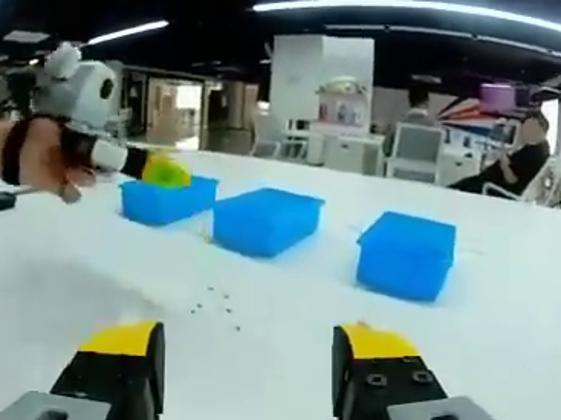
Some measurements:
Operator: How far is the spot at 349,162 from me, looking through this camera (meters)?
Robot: 3.291
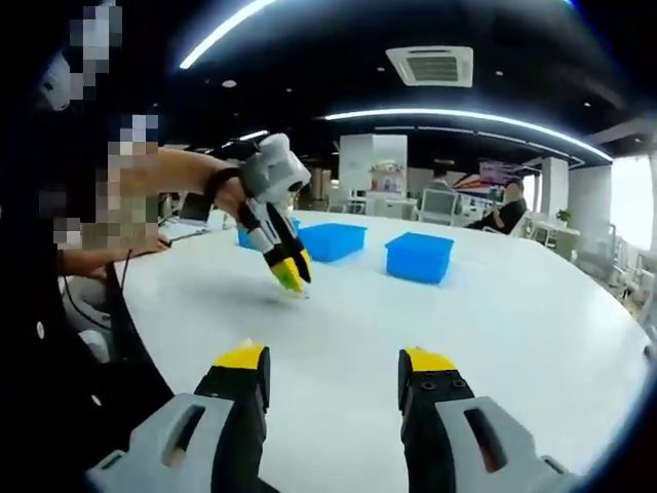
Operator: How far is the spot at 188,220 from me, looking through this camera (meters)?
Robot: 0.819
